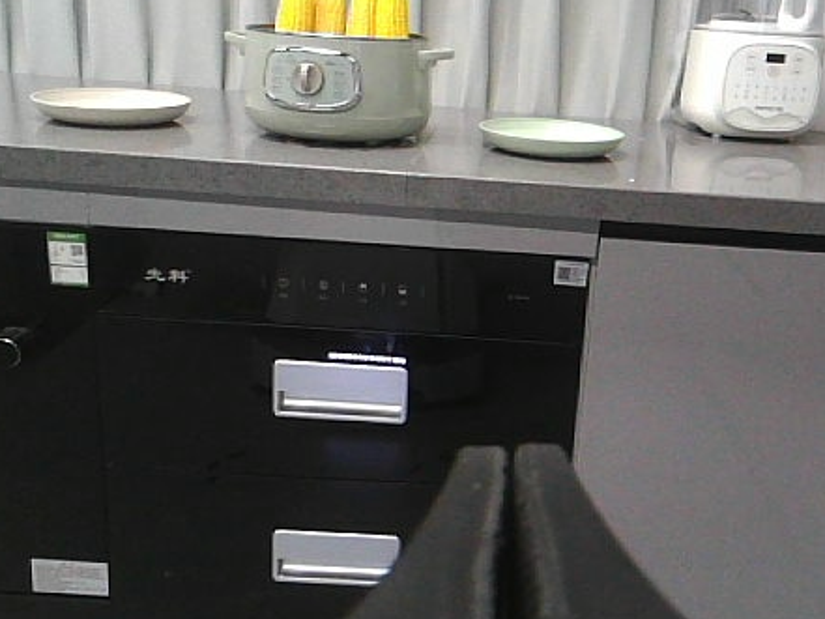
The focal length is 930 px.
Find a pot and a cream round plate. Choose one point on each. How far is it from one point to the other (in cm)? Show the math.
Pot: pixel (313, 86), depth: about 112.0 cm
Cream round plate: pixel (68, 98), depth: about 127.9 cm
Offset across the image: about 37.0 cm
Depth offset = 127.9 - 112.0 = 15.9 cm
Total distance = sqrt(offset across the image^2 + depth offset^2) = sqrt(37.0^2 + 15.9^2) = 40.3 cm
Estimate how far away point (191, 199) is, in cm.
106.7
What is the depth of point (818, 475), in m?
1.16
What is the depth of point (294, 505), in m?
1.20
